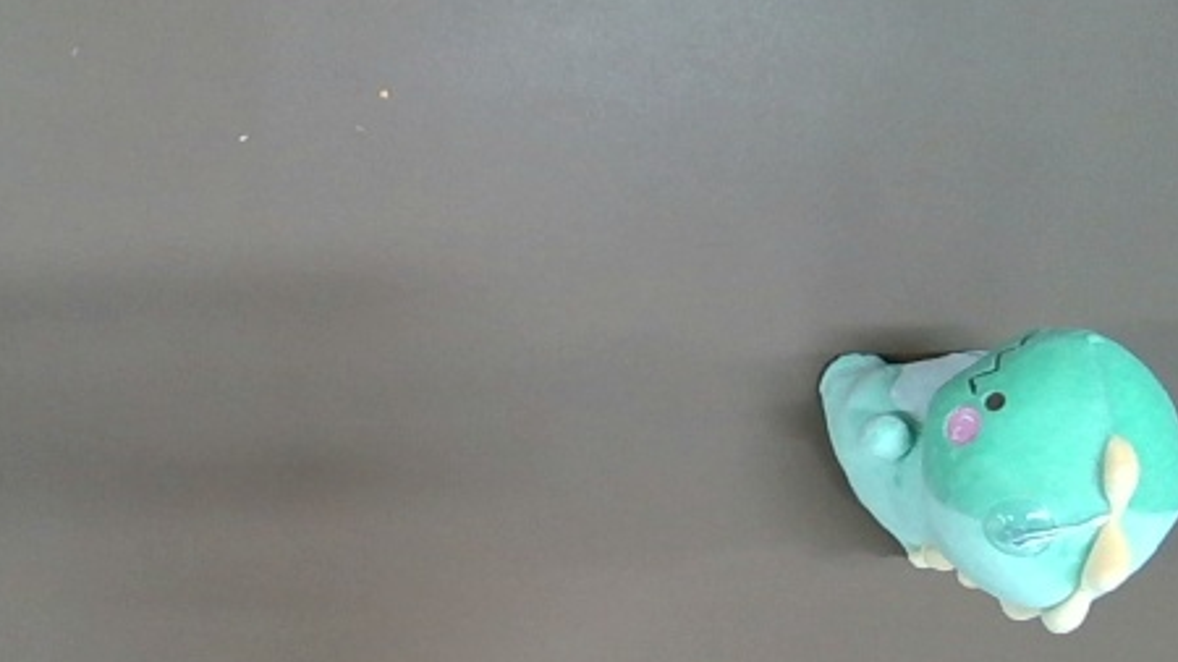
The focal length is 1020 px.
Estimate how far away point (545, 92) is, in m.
0.541
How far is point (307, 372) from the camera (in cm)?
59.0
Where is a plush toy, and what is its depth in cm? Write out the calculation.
Position in the image: (1024, 467)
Edges: (994, 351), (1028, 619)
Apparent span = sqrt((1028 - 994)^2 + (619 - 351)^2) = 270 px
Physical span: about 12.4 cm
Depth = focal length * physical span / apparent span = 1020 * 12.4 / 270 = 46.8 cm
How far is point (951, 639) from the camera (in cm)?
63.1
